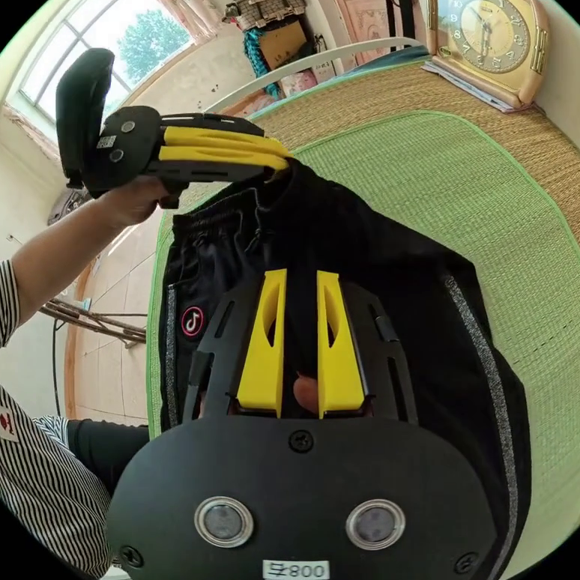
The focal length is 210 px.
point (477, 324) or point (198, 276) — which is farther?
point (198, 276)

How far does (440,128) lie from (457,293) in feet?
0.772

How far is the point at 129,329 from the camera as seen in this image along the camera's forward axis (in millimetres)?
779

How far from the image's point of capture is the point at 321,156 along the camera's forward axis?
23.7 centimetres

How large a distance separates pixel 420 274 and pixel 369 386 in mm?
120

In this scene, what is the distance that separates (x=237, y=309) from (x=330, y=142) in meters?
0.269

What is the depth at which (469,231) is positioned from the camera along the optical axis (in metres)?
0.139

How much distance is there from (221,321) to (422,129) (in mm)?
322

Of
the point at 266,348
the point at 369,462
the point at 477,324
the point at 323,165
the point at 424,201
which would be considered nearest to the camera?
the point at 369,462

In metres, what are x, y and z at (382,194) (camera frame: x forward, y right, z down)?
(0.184, 0.093, -0.096)

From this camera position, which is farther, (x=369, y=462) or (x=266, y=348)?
(x=266, y=348)

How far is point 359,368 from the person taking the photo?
0.069m

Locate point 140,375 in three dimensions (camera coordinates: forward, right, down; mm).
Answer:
(930, -818, 472)

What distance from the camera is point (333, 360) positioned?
7.2 centimetres

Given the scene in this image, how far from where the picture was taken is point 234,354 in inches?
2.91

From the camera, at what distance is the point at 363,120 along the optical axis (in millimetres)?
237

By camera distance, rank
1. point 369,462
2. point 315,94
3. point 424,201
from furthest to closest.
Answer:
1. point 315,94
2. point 424,201
3. point 369,462

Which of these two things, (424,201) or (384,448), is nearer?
(384,448)

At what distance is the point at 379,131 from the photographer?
0.711 ft

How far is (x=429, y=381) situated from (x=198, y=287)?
23.8 cm

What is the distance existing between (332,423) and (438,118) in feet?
1.208

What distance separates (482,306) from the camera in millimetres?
118

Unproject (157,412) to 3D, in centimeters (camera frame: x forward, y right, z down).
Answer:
(20.5, -16.4, 15.2)
